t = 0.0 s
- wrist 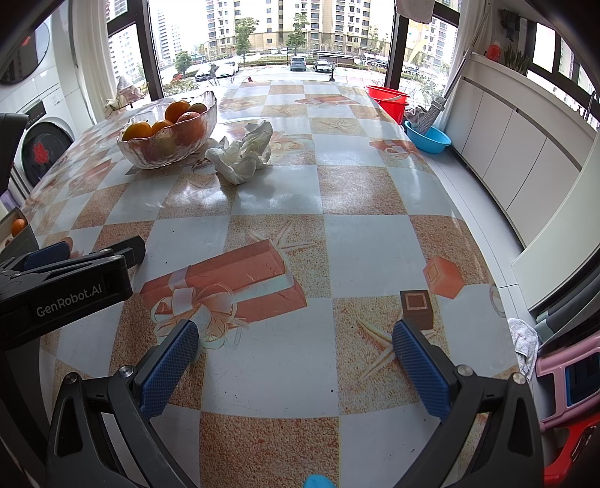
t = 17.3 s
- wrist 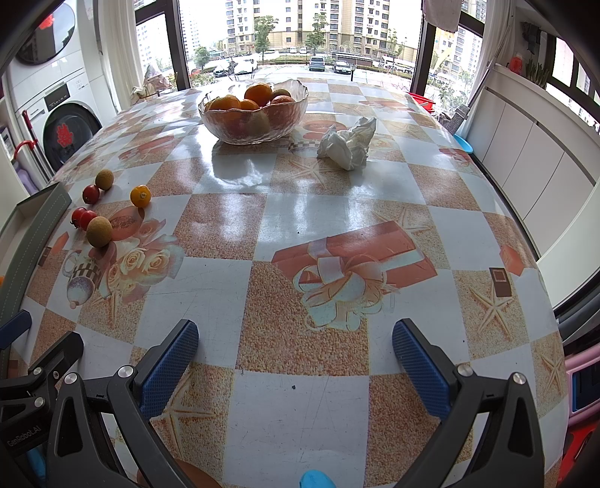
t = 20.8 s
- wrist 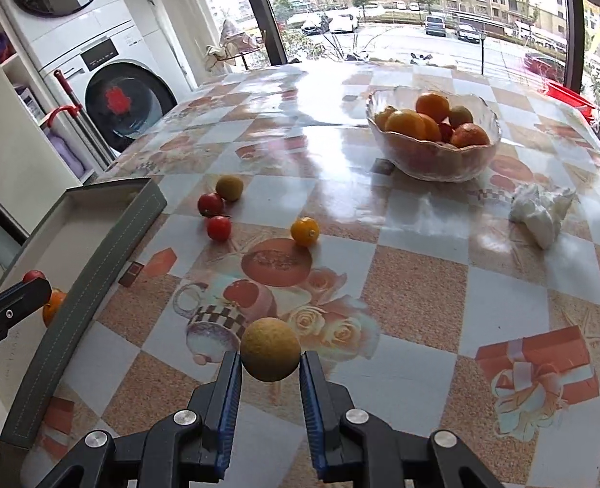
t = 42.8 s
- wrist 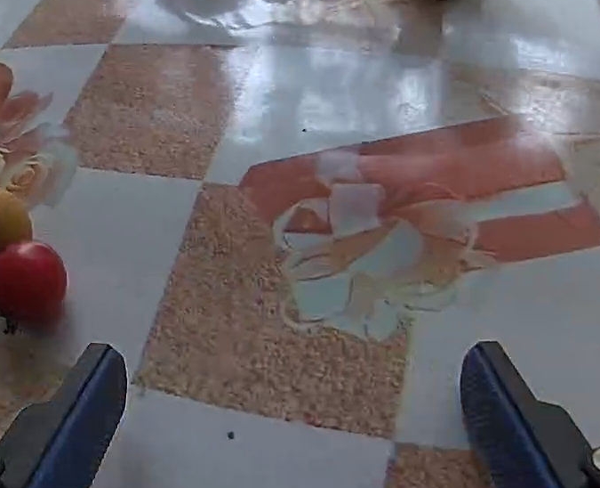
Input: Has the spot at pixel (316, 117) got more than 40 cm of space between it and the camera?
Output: nope
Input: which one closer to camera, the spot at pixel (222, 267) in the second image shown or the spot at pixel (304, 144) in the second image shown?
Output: spot at pixel (222, 267) in the second image shown
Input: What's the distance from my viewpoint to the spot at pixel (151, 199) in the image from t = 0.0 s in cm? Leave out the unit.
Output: 17.6
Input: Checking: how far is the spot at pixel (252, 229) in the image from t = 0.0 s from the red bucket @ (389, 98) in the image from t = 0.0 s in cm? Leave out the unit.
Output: 144.6
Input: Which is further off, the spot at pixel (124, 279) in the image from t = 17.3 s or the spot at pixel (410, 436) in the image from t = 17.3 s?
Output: spot at pixel (124, 279) in the image from t = 17.3 s
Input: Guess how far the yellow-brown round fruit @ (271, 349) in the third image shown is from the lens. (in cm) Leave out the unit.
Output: 10.6
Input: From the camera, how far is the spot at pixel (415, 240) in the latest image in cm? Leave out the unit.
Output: 14.3
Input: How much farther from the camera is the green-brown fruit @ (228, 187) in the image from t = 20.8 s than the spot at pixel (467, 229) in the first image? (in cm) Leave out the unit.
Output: 10.2
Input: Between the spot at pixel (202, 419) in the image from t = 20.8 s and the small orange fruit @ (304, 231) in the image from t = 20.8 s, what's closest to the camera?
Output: spot at pixel (202, 419) in the image from t = 20.8 s
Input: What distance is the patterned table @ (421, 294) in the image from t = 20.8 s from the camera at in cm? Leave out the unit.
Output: 17.0
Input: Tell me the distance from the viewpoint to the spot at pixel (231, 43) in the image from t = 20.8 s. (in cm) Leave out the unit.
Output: 122.9
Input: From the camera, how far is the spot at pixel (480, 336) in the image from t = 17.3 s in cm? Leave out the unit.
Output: 10.2
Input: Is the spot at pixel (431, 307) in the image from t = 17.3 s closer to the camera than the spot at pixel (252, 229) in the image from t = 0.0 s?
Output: yep
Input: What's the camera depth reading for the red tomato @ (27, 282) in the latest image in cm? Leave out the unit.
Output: 13.2
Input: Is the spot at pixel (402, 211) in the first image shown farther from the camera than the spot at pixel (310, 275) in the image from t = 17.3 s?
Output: yep
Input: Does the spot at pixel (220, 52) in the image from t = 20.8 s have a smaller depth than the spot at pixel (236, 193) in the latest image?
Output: nope
